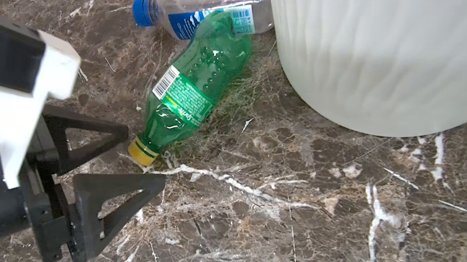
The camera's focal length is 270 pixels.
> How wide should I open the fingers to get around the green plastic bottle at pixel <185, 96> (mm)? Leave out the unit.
56
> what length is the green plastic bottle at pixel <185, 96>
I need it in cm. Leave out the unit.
15.8
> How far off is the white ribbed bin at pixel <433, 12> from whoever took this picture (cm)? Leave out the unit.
10.2
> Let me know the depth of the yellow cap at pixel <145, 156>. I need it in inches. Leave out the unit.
11.3
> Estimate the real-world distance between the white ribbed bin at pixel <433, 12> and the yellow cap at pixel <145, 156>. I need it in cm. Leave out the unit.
24.4
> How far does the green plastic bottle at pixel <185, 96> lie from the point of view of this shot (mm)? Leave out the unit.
255
